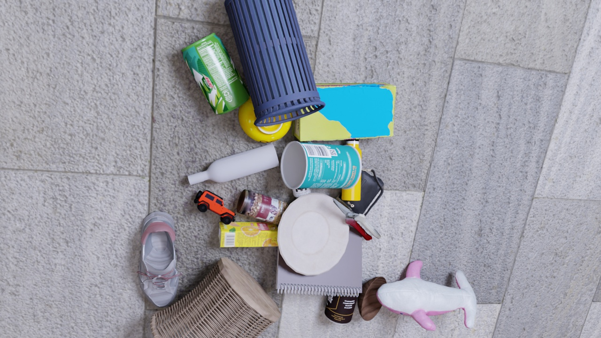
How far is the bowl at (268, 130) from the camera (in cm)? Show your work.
Opposite edges: (239, 107), (286, 133)
True span ≈ 11.5 cm
Apparent span = √((286 − 239)² + (133 − 107)²) = 54 px
Focal length ≈ 430 px
Distance = focal length × true span ÷ apparent span = 430 × 11.5 ÷ 54 = 91.6 cm
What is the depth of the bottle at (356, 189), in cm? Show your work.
Opposite edges: (352, 139), (351, 201)
True span ≈ 14.2 cm
Apparent span = √((352 − 351)² + (201 − 139)²) = 62 px
Distance = focal length × true span ÷ apparent span = 430 × 14.2 ÷ 62 = 98.5 cm
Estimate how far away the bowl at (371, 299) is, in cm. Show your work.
Opposite edges: (375, 277), (366, 320)
True span ≈ 11.5 cm
Apparent span = √((375 − 366)² + (320 − 277)²) = 44 px
Distance = focal length × true span ÷ apparent span = 430 × 11.5 ÷ 44 = 112.4 cm
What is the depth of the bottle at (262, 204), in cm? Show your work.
Opposite edges: (238, 199), (282, 213)
True span ≈ 10.6 cm
Apparent span = √((282 − 238)² + (213 − 199)²) = 46 px
Distance = focal length × true span ÷ apparent span = 430 × 10.6 ÷ 46 = 99.1 cm
